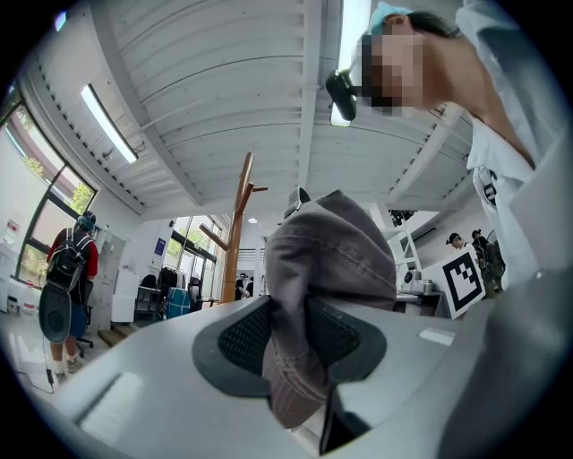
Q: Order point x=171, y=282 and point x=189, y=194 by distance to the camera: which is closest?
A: Point x=189, y=194
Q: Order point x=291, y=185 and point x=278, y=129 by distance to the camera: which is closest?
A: Point x=278, y=129
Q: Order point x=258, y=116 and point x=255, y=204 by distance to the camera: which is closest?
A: Point x=258, y=116
